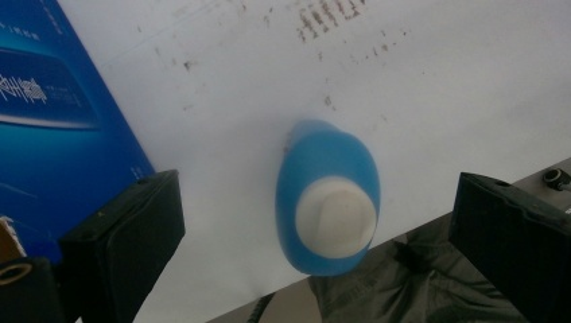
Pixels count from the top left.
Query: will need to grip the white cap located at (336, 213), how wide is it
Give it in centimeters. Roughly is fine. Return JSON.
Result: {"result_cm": 3}
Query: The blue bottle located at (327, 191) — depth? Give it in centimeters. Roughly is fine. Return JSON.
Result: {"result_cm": 11}
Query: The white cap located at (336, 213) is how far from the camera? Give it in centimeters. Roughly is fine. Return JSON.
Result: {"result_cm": 11}
